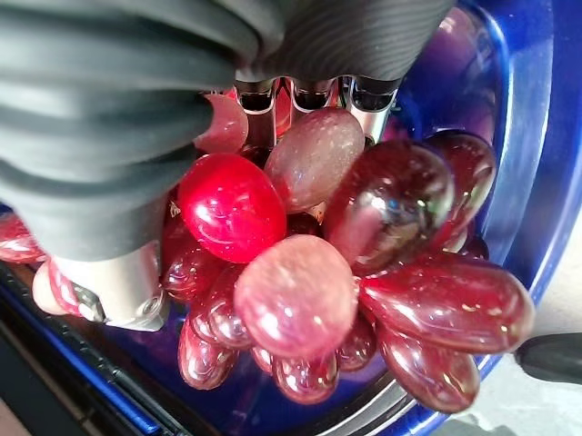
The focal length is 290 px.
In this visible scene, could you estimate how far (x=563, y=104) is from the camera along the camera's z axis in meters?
0.113

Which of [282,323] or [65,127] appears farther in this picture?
[282,323]

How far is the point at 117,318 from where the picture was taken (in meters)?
0.076

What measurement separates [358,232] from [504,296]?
0.131ft

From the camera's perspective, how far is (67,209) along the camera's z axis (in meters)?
0.055

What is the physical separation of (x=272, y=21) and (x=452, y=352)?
0.090 m

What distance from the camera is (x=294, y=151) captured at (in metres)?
0.085

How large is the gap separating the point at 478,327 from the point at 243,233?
0.207 ft

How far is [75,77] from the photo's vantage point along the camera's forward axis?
0.142 feet

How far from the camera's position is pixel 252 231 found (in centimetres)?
7.2

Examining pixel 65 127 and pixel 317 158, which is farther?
pixel 317 158

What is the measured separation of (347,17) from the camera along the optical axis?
0.064 m

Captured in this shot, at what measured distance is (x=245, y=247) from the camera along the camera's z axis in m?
0.074

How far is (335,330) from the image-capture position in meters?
0.069

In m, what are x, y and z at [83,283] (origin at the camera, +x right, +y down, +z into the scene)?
(-0.045, 0.012, 0.068)

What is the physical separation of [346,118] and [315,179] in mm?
23

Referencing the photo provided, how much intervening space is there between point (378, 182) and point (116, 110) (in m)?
0.058

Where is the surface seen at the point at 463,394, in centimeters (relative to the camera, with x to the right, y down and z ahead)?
(5.1, 4.5, 7.8)

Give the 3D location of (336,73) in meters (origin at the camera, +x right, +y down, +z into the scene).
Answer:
(0.018, -0.046, 0.085)
